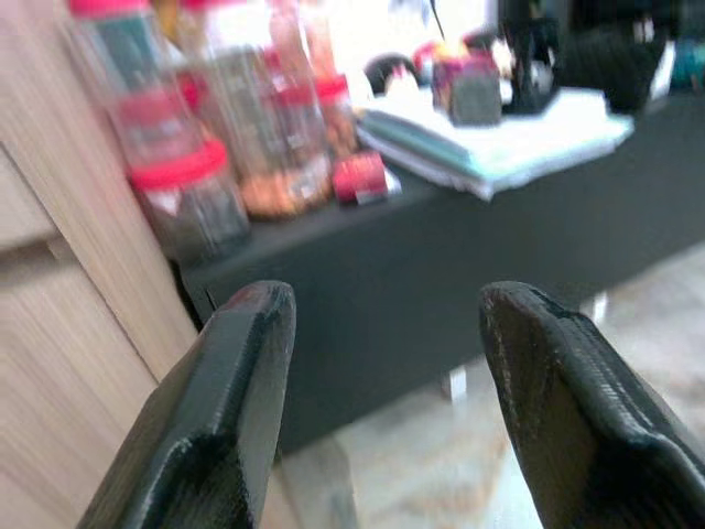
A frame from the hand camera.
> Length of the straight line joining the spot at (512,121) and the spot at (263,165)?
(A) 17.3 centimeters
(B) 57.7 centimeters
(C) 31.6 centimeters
C
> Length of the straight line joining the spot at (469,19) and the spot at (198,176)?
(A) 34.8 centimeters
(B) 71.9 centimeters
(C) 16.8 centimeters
B
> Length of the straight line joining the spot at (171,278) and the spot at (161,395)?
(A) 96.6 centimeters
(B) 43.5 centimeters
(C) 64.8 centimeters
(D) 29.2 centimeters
B
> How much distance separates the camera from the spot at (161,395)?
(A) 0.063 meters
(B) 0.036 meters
A
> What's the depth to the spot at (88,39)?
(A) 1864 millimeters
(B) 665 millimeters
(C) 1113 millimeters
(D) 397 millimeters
D
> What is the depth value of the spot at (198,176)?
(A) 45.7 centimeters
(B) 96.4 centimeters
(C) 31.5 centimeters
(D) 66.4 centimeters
A
